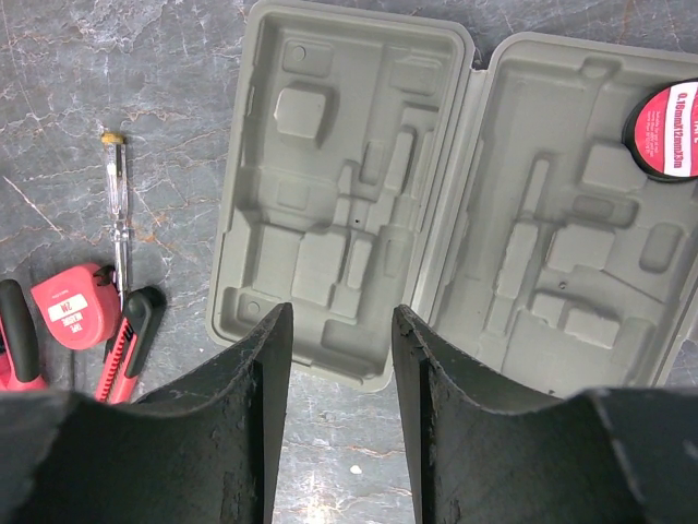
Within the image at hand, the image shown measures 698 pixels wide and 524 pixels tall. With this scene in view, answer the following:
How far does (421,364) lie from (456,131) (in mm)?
157

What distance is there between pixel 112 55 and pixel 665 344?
378 mm

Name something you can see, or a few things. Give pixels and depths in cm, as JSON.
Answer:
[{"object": "red label", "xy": [669, 129], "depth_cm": 19.1}, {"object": "thin tester screwdriver", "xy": [115, 201], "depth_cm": 29.1}]

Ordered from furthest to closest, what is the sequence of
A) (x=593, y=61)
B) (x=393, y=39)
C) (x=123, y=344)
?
1. (x=123, y=344)
2. (x=393, y=39)
3. (x=593, y=61)

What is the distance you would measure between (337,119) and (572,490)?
9.31 inches

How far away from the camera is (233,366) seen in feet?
0.300

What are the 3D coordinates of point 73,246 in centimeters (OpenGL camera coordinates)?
(-20.7, 1.3, -32.0)

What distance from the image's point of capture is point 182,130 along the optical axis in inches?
10.97

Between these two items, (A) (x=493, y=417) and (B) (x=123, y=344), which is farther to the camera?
(B) (x=123, y=344)

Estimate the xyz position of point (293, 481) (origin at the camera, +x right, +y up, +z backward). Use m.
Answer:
(-0.038, -0.156, -0.305)

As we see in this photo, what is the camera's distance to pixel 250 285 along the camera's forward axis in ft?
0.888

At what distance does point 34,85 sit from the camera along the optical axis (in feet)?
0.995

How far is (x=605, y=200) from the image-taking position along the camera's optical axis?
0.221 meters

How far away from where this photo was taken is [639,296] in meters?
0.223

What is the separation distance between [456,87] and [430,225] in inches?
2.73

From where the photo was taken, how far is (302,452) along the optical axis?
29.8cm

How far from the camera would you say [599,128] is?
21.6 cm
